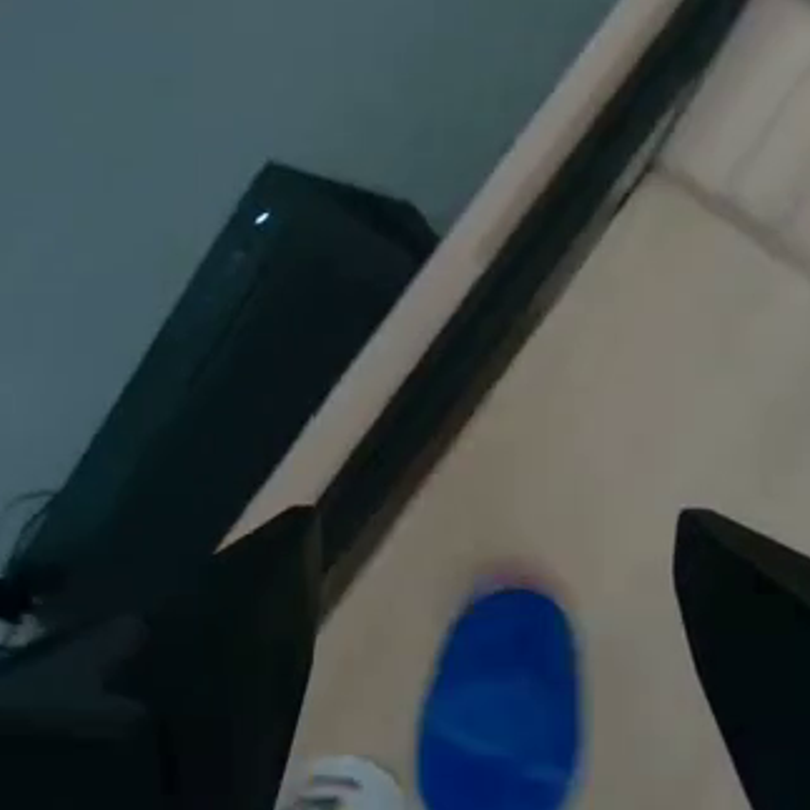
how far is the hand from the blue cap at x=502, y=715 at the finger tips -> About 0.091m straight-line.
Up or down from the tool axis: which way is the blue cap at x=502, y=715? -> Move the gripper down.
